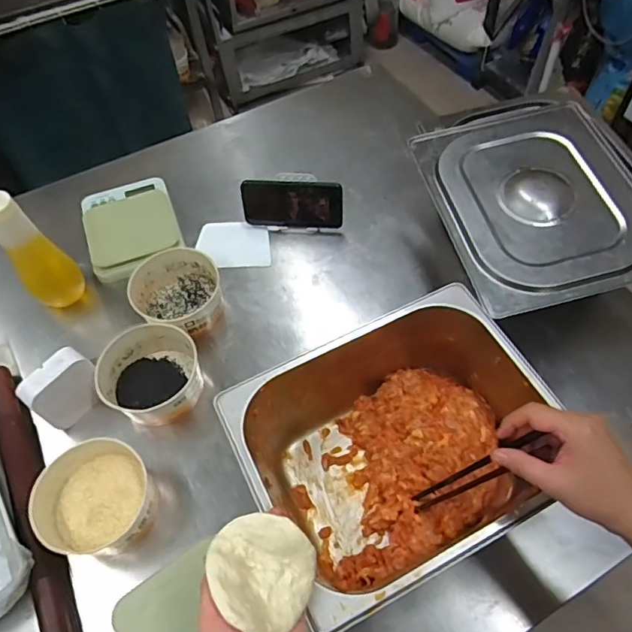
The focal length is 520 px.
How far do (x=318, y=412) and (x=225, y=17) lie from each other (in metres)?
2.262

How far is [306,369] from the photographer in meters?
0.601

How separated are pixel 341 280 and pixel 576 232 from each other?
35.1 cm

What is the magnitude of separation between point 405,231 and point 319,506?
48.3cm

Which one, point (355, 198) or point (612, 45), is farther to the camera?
point (612, 45)

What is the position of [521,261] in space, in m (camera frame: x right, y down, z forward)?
(0.257, -0.068, 0.637)

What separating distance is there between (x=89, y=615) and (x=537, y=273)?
673 millimetres

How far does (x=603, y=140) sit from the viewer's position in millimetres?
773

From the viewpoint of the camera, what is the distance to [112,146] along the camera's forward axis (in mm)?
1817

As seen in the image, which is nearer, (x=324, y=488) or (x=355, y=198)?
(x=324, y=488)

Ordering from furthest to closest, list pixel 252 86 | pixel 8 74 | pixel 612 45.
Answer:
pixel 252 86
pixel 612 45
pixel 8 74

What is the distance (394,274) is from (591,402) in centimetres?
34.8

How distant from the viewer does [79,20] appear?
1.635 metres

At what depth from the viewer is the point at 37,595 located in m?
0.583

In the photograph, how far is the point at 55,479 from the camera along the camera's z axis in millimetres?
656

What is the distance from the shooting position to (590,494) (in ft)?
1.288

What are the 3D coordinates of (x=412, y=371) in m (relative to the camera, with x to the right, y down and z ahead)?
(0.132, 0.076, 0.697)

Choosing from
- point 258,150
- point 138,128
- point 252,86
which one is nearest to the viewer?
point 258,150

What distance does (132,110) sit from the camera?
1805 mm

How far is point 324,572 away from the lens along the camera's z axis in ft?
1.930

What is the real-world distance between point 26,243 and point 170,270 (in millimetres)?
198

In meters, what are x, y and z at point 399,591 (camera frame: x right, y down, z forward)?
(0.074, 0.245, 0.448)
